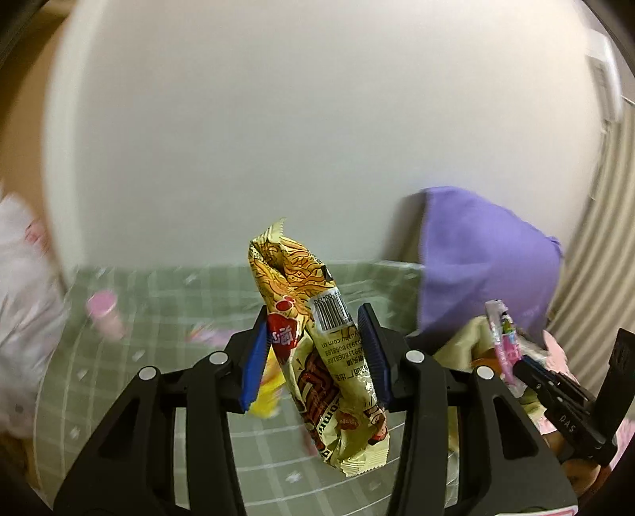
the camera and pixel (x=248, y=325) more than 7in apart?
yes
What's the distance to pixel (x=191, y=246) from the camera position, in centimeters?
34.8cm
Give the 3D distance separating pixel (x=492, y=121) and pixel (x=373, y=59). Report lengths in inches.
12.3in
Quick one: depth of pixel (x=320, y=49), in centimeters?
23.8cm
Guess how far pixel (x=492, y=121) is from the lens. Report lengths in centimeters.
35.9cm
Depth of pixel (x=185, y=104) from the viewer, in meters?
0.235m
